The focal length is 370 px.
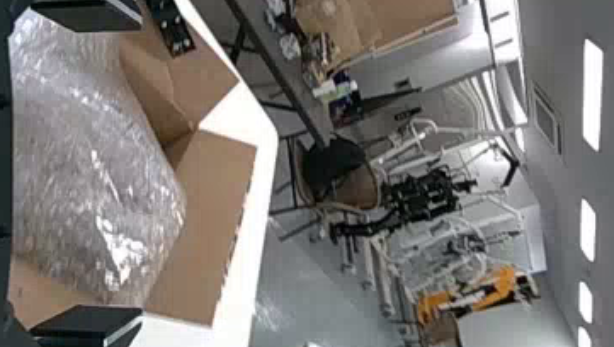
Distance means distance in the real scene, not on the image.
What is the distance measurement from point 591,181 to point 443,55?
240.0 centimetres

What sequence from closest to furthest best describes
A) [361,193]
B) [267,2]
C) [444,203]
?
[267,2]
[361,193]
[444,203]

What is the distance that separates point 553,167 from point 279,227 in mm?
4918

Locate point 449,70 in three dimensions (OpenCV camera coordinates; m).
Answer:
(1.880, -1.356, 4.748)

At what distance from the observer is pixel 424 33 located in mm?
3528

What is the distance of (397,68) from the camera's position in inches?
195.00

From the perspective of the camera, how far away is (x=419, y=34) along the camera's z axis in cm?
354.2

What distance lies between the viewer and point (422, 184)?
298.3 centimetres

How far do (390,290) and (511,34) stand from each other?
337.2 cm

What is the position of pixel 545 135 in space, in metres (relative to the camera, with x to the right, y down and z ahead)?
(3.521, -0.566, 5.277)

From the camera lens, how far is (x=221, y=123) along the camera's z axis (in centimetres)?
75.1

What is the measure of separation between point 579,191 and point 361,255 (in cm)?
326.4

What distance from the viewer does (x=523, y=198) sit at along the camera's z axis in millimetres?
6550

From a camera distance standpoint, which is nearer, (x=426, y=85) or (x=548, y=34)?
(x=548, y=34)

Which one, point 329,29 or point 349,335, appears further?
point 349,335

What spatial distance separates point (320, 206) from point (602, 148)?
11.535 feet

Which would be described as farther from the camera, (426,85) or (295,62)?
(426,85)

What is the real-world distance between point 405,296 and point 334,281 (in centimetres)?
244.8

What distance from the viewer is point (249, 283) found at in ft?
2.08

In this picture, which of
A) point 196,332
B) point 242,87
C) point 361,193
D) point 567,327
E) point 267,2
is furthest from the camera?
point 567,327

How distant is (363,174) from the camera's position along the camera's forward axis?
2253 mm

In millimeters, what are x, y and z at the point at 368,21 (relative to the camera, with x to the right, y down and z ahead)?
(304, -756, 1803)

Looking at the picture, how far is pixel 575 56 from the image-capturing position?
3.61 metres
